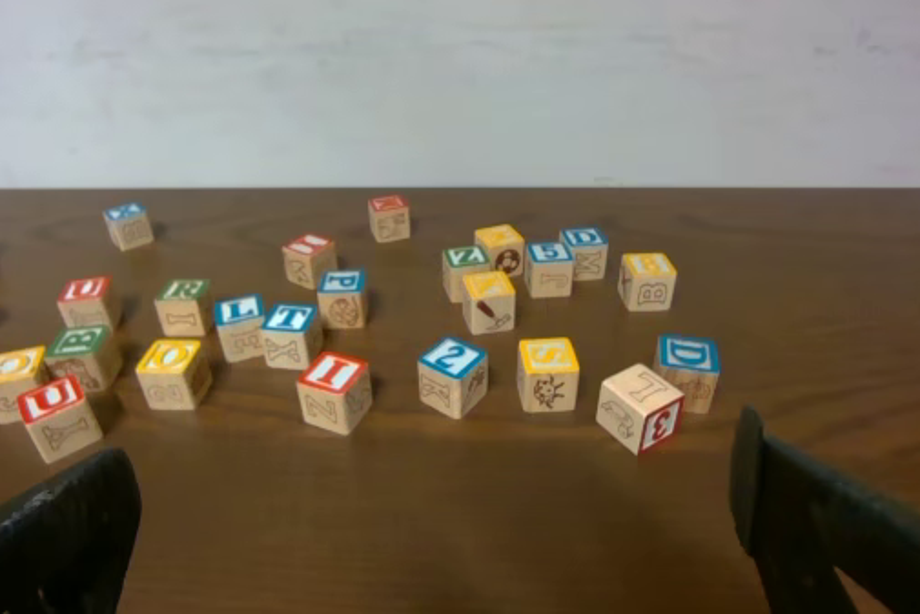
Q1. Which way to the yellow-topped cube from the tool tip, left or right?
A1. right

